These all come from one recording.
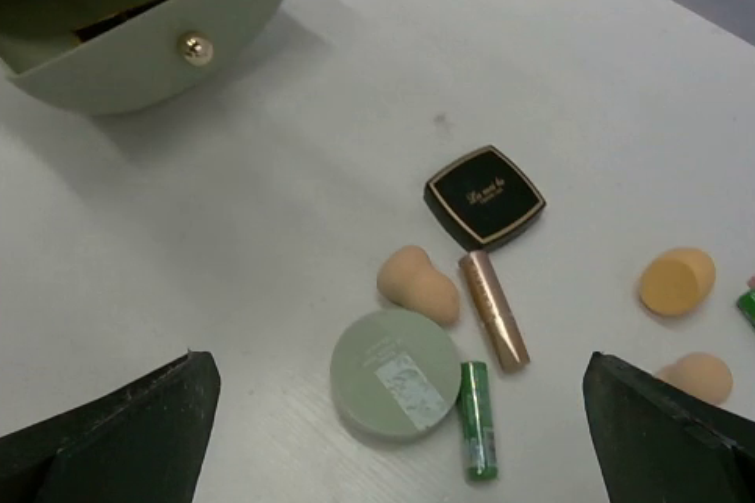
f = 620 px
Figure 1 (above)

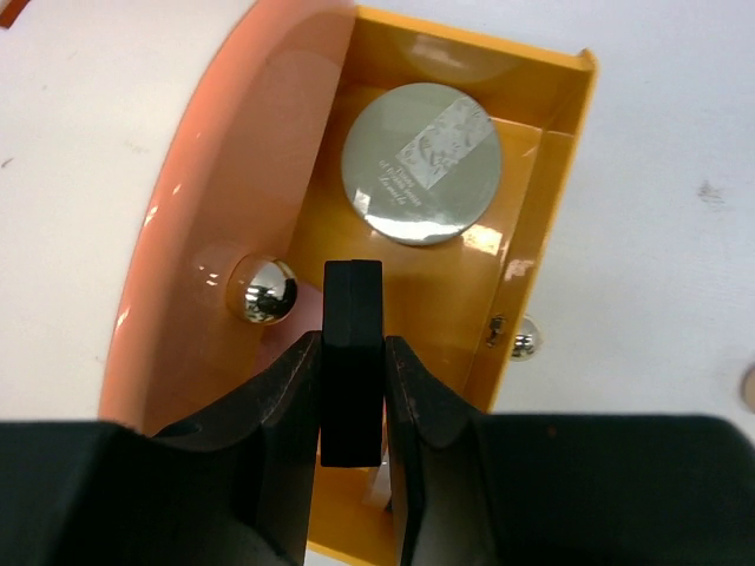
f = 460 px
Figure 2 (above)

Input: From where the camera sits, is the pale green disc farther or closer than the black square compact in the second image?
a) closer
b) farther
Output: b
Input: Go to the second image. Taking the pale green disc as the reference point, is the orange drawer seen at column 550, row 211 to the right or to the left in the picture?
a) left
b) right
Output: b
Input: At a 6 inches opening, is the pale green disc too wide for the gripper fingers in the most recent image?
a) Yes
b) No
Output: b
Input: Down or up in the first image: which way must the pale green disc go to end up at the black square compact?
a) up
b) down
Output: a
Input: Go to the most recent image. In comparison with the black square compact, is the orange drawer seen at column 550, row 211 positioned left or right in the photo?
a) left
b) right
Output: b
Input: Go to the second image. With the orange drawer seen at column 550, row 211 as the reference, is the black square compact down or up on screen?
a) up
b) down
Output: b
